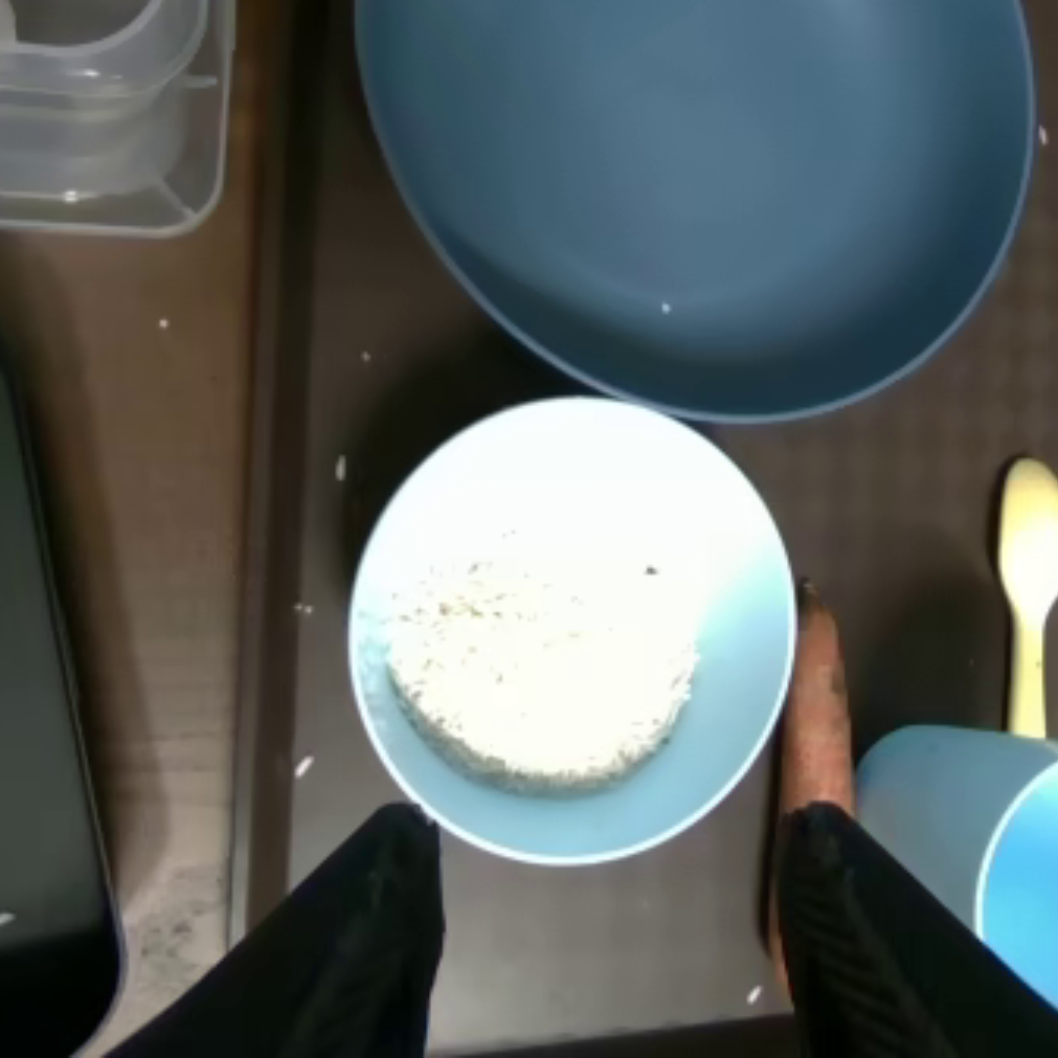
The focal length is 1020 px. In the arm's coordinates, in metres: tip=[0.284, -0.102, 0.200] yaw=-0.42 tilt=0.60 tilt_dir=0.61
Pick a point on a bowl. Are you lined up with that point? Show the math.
Bowl: pixel (569, 635)
Going straight down, the gripper lands at: (372, 656)
Error right in the image ≈ 0.061 m
Error up in the image ≈ 0.002 m
Image right, in the arm's axes = (cos(yaw), sin(yaw)) = (cos(-0.42), sin(-0.42)) = (0.913, -0.408)
Image up, in the arm's axes = (-sin(yaw), cos(yaw)) = (0.408, 0.913)
Move = error right · image right + error up · image up = 0.061 · (0.913, -0.408) + 0.002 · (0.408, 0.913) = (0.057, -0.023) m
Target = tip + move = (0.284, -0.102) + (0.057, -0.023) = (0.341, -0.125) m
Length of the move = √(0.057² + (-0.023)²) = 0.061 m
Lined up (within 0.02 m)? 0.061 ≥ 0.02, so no
